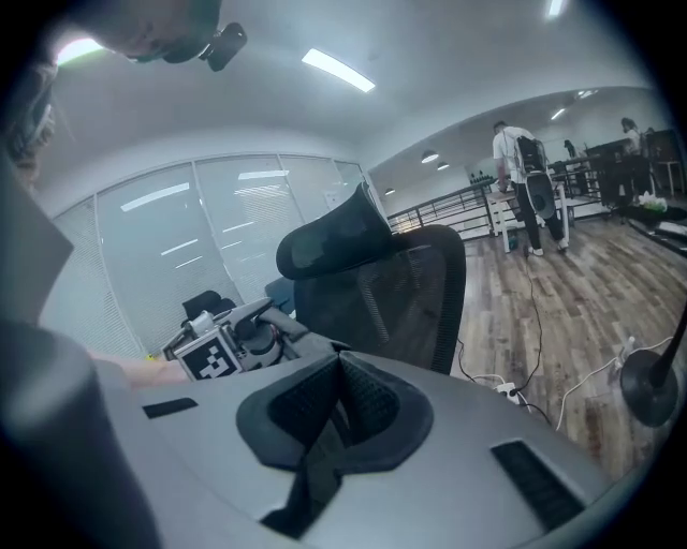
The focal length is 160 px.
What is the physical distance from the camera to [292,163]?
2.023 m

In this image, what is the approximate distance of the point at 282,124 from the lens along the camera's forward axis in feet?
6.267

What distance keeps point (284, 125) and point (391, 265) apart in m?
2.943

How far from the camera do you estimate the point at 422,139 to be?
233.7 cm

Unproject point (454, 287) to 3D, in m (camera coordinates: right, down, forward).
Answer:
(0.190, 0.028, 0.242)

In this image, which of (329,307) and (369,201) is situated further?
(329,307)

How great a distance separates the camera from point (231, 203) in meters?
1.447

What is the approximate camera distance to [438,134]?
2.217 metres

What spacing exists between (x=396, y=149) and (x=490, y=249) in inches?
97.72

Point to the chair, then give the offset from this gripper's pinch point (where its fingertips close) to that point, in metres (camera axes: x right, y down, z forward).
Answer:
(398, 288), offset (0.122, -0.017, 0.212)

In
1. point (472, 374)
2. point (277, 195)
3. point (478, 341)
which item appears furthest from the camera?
point (277, 195)

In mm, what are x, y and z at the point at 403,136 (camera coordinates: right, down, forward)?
(1165, -2591, 2485)

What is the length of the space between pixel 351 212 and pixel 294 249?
222 mm

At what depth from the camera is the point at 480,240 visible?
7.930ft

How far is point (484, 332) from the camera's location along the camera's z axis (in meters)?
0.899

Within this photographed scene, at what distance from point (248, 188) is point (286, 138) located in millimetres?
1126

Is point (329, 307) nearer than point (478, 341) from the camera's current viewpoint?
Yes

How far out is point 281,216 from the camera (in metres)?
1.832
